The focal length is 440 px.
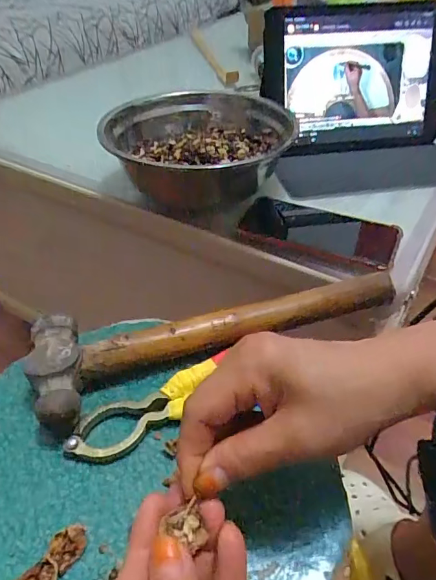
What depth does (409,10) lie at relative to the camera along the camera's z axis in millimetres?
566

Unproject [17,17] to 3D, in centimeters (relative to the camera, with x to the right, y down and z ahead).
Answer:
(-73.1, -99.5, 161.1)

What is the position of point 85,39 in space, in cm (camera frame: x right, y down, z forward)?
(-56.3, -107.0, 188.3)

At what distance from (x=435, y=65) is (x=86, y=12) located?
71.00 inches

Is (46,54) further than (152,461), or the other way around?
(46,54)

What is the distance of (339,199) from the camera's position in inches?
20.87

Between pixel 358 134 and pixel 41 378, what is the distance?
1.694 ft

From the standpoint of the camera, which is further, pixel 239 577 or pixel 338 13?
pixel 338 13

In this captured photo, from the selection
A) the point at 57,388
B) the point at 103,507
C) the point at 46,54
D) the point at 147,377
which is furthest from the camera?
the point at 46,54

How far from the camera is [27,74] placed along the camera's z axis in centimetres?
159.6

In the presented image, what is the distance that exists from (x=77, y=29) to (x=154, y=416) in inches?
78.30

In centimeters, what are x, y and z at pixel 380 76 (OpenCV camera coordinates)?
(21.2, -28.0, 58.0)

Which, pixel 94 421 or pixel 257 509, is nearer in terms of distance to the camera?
pixel 257 509

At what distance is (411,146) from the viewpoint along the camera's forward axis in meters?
0.632

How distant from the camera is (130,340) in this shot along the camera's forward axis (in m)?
0.336

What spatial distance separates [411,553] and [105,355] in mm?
507

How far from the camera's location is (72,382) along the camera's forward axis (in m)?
0.310

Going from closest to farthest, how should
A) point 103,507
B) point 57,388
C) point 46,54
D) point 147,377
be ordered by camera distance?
point 103,507
point 57,388
point 147,377
point 46,54

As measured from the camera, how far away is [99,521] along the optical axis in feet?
0.867

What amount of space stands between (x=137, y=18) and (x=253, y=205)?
196.5 centimetres

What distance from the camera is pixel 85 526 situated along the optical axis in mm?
263

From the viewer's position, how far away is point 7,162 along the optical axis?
0.613 m

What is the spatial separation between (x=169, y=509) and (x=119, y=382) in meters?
0.132
